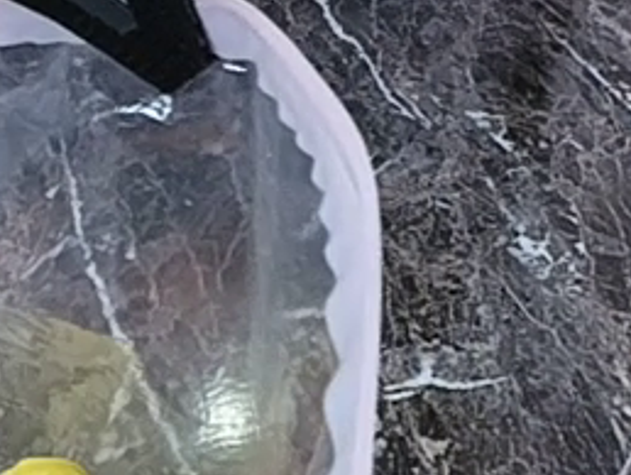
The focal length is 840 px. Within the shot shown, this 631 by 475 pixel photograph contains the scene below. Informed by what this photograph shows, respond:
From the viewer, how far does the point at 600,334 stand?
0.476m

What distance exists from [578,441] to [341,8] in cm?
37.5

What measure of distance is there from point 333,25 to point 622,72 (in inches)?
9.09

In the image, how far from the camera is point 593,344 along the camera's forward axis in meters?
0.472

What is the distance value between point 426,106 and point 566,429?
248 mm

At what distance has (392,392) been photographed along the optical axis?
0.439 meters

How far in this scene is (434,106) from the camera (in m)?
0.581

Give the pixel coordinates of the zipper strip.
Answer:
(348, 346)

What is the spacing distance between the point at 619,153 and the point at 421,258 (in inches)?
7.37

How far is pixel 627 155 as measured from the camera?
57.1 centimetres

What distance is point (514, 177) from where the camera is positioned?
545mm

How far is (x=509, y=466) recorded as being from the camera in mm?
420

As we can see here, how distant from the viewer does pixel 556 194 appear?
0.541 m

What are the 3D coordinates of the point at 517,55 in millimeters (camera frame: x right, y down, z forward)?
(156, -141, 628)

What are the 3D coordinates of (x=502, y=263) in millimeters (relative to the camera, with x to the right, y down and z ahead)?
(113, 15, 501)
